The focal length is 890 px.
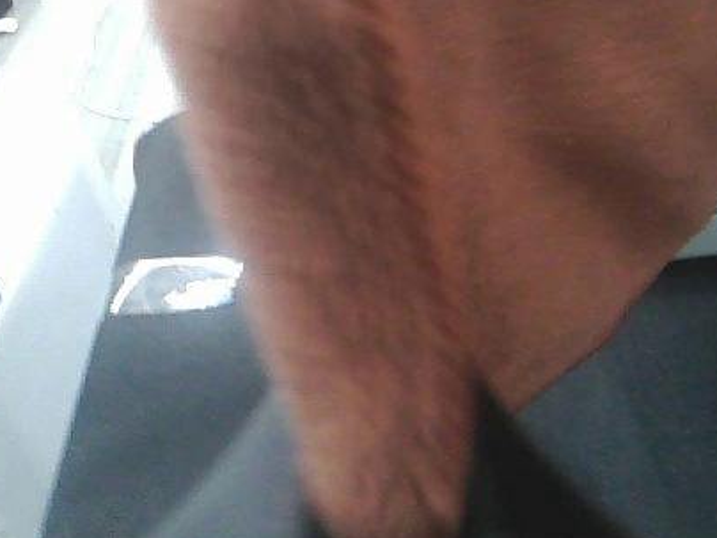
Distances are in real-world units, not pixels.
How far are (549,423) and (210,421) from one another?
0.182m

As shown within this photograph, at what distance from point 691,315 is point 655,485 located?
4.28 inches

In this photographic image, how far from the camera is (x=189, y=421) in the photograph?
49.8cm

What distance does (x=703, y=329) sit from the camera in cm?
46.9

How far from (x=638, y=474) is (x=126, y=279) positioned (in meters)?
0.362

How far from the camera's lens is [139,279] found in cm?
61.5

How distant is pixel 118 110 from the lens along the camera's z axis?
2.557 m

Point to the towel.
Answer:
(517,61)

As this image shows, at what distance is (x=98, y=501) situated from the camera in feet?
1.536

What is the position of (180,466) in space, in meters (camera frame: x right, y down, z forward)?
(-0.092, 0.102, 0.476)

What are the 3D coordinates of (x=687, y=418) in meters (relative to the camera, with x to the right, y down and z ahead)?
(0.158, 0.071, 0.433)

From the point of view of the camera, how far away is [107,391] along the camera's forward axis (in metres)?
0.525

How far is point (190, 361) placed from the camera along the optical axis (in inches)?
20.91

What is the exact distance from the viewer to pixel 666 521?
1.304 ft

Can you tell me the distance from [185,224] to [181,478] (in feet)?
0.770
